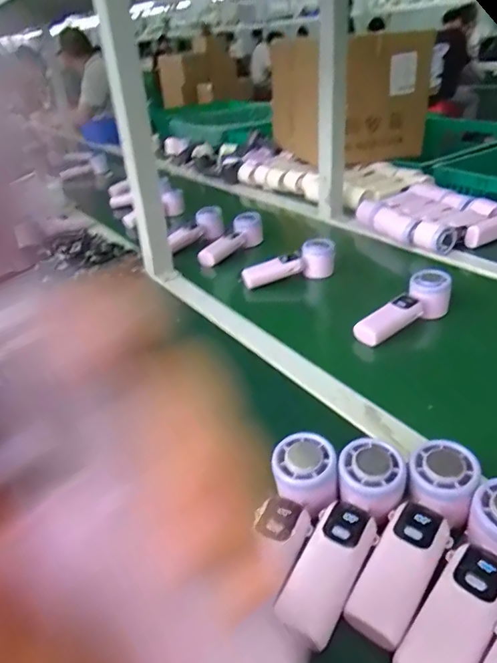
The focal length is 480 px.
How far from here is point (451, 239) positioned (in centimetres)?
87.2

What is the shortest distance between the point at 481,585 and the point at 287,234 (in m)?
1.071

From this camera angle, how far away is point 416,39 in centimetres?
116.9

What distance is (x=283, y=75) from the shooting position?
1.389m

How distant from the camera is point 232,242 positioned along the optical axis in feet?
3.181

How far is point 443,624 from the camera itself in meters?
0.322

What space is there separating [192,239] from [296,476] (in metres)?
0.737

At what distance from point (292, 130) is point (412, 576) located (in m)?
1.352

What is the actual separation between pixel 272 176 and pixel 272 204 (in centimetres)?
7.9

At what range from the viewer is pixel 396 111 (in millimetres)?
1261

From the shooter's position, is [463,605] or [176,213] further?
[176,213]

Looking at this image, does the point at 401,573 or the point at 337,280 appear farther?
the point at 337,280

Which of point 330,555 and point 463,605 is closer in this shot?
point 463,605

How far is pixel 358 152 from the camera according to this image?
4.154 feet

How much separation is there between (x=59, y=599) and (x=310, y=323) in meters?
1.087

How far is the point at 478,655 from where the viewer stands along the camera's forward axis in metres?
0.304

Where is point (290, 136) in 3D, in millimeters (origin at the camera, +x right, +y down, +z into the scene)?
(131, -603, 1470)

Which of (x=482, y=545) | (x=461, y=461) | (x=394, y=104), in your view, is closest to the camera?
(x=482, y=545)

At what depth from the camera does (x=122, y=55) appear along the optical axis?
28.76 inches

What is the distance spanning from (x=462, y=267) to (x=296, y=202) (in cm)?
55.1

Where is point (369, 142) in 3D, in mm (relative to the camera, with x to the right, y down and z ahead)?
(322, -502, 1266)

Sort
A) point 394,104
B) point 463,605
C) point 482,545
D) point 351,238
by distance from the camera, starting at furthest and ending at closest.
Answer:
point 394,104 → point 351,238 → point 482,545 → point 463,605

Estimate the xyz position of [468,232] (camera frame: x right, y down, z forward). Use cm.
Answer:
(41.8, -18.7, 90.5)
